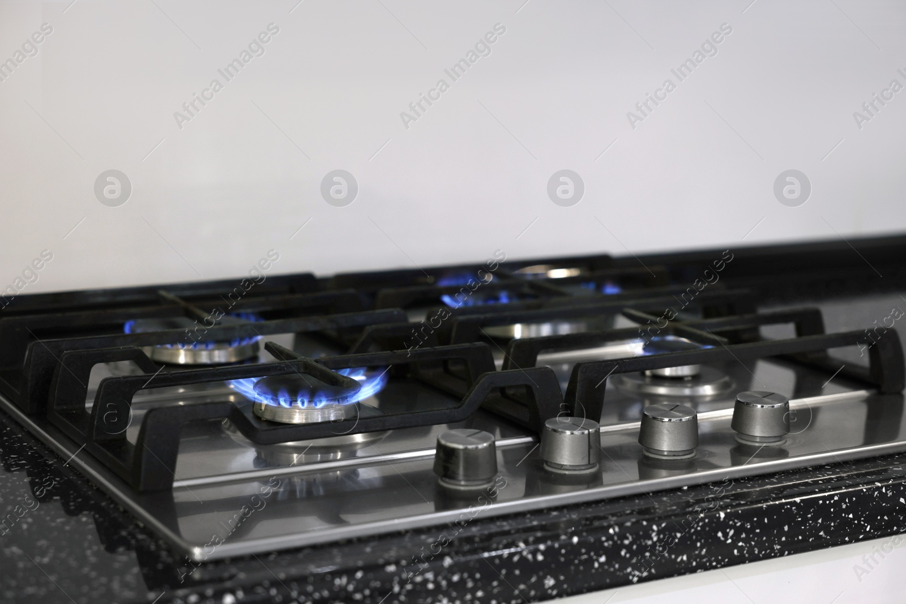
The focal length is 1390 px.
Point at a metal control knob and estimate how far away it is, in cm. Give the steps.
Pixel: (571, 445)
Edge pixels: (541, 444), (600, 446)
Span in pixels = sqrt((600 - 541)^2 + (446 - 444)^2) = 59 px
True span ≈ 3.9 cm
Depth = focal length * true span / span in pixels = 1390 * 3.9 / 59 = 91.9 cm
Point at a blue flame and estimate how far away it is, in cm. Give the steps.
Pixel: (320, 399)
Edge pixels: (229, 386), (387, 381)
Span in pixels = sqrt((387 - 229)^2 + (386 - 381)^2) = 158 px
True span ≈ 11.6 cm
Depth = focal length * true span / span in pixels = 1390 * 11.6 / 158 = 102.1 cm
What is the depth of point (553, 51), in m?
1.454
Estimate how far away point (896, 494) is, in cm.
91.8
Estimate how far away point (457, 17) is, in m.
1.395
